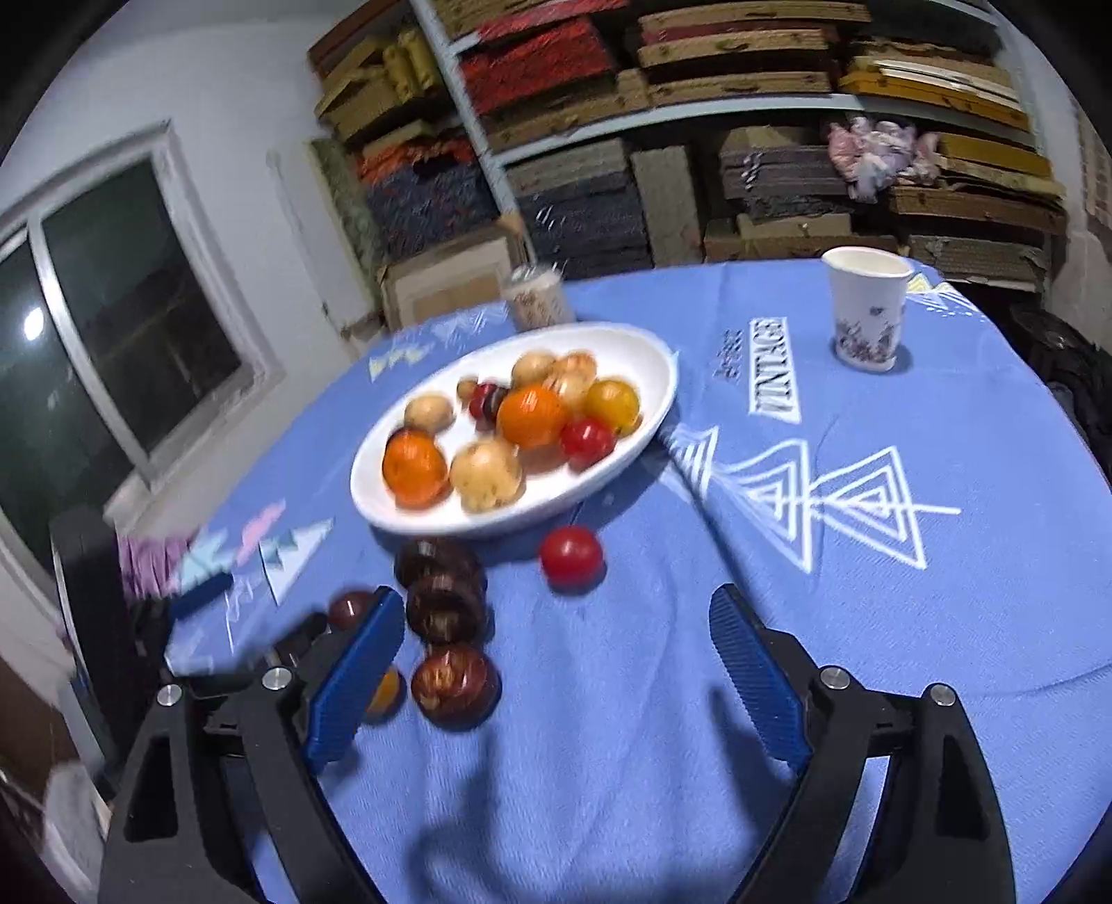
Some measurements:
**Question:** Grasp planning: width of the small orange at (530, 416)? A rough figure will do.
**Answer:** ~4 centimeters

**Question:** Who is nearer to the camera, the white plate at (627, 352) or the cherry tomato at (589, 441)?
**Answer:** the cherry tomato

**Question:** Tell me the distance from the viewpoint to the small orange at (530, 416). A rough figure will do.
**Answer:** ~25 centimeters

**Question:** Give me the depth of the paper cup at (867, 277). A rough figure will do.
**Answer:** ~21 centimeters

